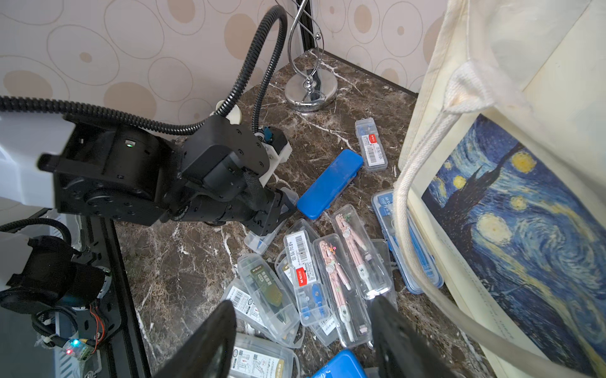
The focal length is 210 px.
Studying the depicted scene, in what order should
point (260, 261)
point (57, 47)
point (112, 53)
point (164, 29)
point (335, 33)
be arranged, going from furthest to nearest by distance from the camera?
1. point (335, 33)
2. point (164, 29)
3. point (112, 53)
4. point (57, 47)
5. point (260, 261)

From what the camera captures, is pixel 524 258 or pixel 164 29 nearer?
pixel 524 258

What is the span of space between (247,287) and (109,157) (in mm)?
237

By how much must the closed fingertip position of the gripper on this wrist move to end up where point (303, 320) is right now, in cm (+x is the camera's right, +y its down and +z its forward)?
(0.2, 11.8, 19.1)

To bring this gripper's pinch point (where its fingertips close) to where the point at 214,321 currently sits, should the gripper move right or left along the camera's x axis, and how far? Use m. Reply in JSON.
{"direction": "left", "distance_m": 0.033}

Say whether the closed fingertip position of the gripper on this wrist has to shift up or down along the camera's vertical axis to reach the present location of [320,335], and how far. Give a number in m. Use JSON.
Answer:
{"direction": "down", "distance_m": 0.138}

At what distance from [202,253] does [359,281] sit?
0.29 metres

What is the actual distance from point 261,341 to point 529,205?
0.34 meters

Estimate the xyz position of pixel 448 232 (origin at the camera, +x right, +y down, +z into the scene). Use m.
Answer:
(0.189, 0.054, 0.272)

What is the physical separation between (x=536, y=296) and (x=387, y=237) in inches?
6.63

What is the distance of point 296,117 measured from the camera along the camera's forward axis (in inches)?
21.26

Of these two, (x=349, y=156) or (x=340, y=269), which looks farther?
(x=349, y=156)

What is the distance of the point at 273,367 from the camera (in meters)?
0.28

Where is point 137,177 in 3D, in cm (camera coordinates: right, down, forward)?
(-13.5, -0.8, 17.4)

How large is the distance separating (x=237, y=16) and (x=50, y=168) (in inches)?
23.29

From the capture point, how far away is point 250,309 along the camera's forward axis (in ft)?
1.04

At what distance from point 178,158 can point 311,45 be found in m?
0.70

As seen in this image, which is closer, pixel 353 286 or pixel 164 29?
pixel 353 286

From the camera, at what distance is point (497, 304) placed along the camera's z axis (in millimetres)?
235

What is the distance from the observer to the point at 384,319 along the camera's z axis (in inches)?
3.11

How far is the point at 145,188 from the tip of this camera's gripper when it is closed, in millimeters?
163

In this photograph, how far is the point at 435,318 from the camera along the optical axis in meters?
0.29

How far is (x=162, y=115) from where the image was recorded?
58.2cm

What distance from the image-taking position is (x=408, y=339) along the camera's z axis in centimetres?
6.7

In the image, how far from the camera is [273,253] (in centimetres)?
37.6

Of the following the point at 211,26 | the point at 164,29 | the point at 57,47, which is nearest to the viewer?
the point at 57,47

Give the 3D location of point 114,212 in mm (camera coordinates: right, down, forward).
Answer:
(-156, 19, 176)
